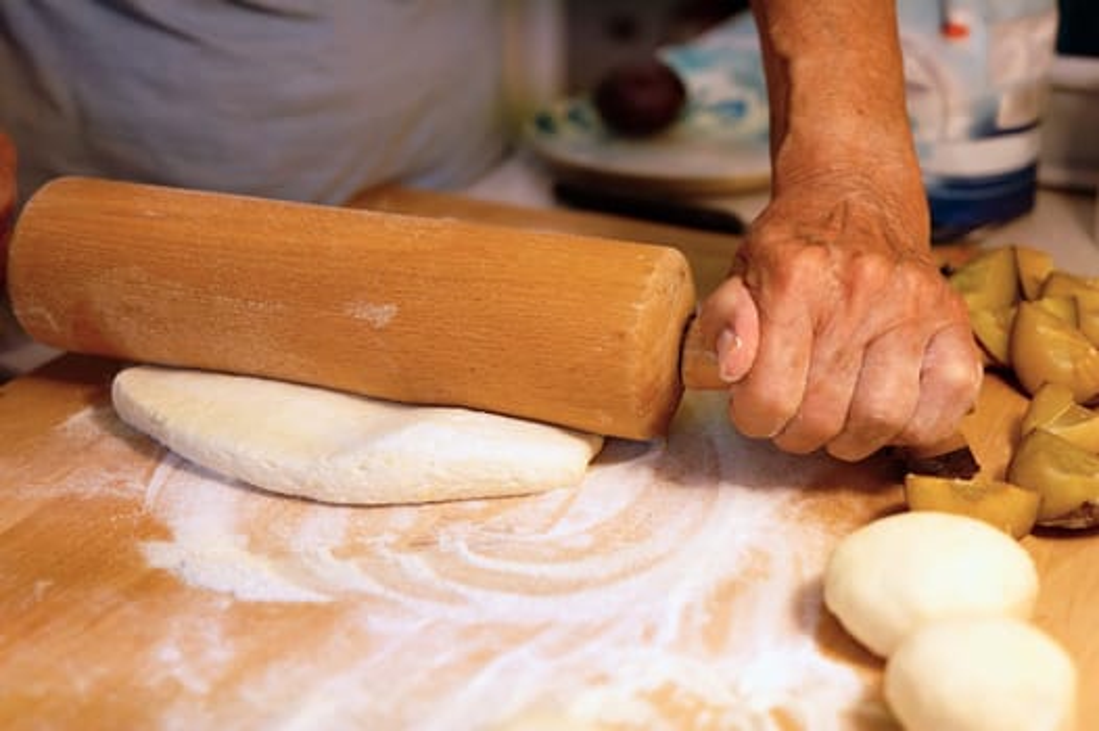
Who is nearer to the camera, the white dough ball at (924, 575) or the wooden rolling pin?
The white dough ball.
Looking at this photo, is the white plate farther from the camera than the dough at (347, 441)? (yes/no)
Yes.
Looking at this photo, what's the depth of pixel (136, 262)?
About 30.2 in.
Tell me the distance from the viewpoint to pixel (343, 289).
About 29.2 in.
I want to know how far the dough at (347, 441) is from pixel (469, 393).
About 1.9 in.
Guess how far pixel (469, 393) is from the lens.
About 29.1 in.
